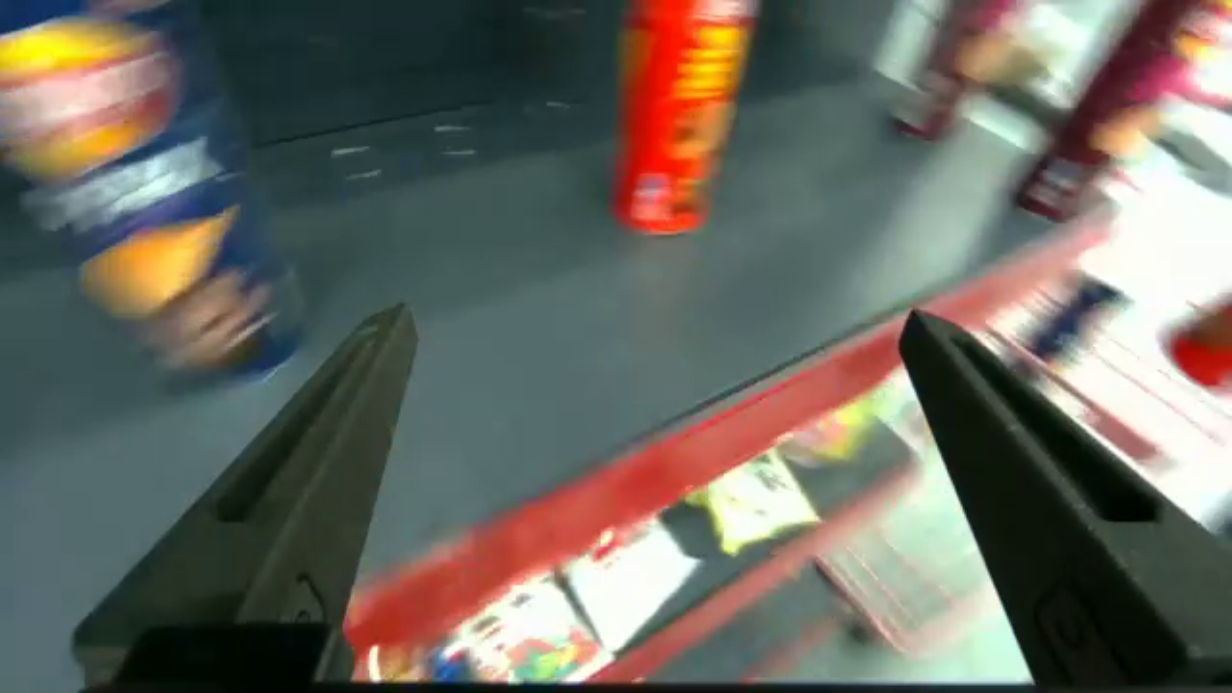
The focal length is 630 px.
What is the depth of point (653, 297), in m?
0.412
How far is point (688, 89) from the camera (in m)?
0.392
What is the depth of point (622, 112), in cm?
55.3
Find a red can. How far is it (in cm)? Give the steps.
Position in the image: (1175, 31)
Opposite edges: (1091, 81), (1156, 126)
Apparent size = √((1156 - 1091)² + (126 - 81)²) = 79 px
Real size ≈ 5.6 cm
Distance from the camera = focal length × real size / apparent size = 630 × 5.6 / 79 = 44.7 cm
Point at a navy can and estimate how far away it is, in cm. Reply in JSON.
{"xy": [122, 141], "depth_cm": 23.4}
